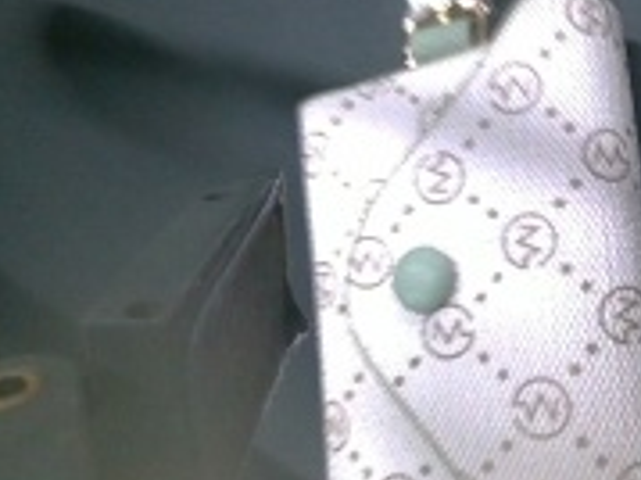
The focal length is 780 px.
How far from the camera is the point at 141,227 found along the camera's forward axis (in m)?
0.198

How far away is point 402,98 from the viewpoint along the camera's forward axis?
13.1 centimetres

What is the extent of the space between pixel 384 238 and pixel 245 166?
0.062 metres

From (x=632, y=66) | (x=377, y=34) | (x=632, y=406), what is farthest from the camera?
(x=377, y=34)

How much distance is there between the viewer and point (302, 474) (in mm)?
163

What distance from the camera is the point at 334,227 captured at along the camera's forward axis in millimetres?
136

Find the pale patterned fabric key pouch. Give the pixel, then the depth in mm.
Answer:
(495, 338), 116 mm

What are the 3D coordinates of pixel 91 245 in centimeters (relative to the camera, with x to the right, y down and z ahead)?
(-5.5, 0.1, 20.7)

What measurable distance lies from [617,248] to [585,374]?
0.062 feet

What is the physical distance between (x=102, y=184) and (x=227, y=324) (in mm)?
135

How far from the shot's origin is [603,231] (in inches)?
4.38

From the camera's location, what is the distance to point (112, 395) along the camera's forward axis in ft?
0.240

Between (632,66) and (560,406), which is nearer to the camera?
(560,406)

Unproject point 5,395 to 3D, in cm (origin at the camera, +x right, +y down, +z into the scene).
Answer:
(-2.5, 1.3, 7.1)

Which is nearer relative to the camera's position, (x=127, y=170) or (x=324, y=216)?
(x=324, y=216)

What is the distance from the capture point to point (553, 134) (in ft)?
0.378

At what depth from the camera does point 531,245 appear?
0.376 ft

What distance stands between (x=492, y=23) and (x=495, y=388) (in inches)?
2.76
